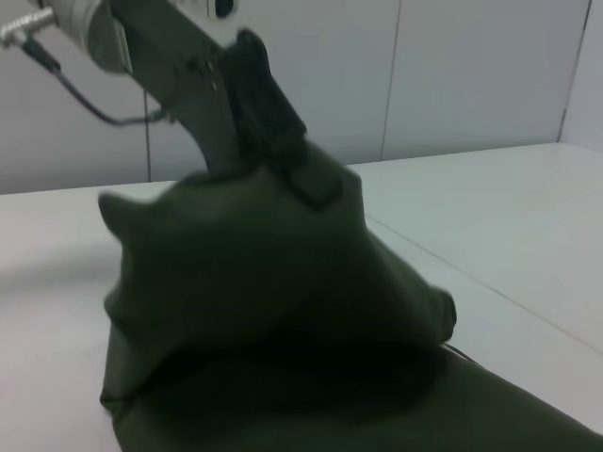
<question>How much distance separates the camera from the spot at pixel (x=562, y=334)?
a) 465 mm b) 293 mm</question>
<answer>a) 465 mm</answer>
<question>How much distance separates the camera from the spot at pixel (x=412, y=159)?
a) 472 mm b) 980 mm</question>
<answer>b) 980 mm</answer>
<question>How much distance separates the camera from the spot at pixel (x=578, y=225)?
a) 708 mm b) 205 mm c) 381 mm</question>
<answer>a) 708 mm</answer>
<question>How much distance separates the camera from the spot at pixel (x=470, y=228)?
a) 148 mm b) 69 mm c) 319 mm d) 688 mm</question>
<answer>d) 688 mm</answer>
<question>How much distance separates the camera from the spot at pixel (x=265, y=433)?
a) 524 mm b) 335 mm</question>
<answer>b) 335 mm</answer>
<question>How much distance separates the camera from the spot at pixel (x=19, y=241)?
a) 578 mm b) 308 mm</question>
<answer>a) 578 mm</answer>
